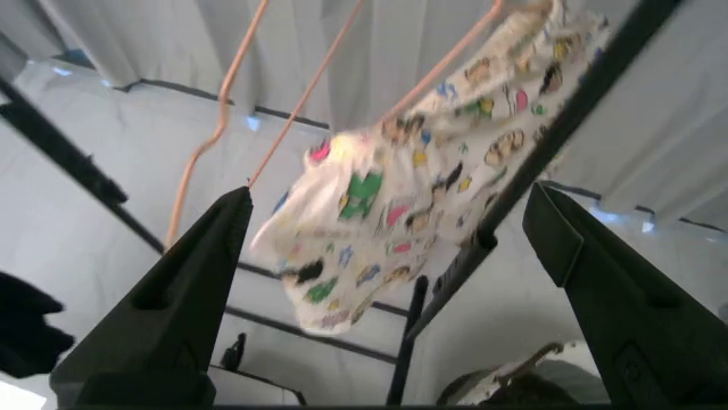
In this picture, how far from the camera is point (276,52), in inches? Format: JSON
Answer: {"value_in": 49.7}
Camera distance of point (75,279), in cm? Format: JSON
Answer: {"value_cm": 116.4}
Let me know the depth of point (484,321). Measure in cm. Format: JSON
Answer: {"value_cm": 116.1}
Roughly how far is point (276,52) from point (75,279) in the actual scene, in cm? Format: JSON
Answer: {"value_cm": 98.5}
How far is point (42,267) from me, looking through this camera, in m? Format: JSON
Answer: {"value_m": 1.179}
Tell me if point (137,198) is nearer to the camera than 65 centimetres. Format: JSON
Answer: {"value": false}
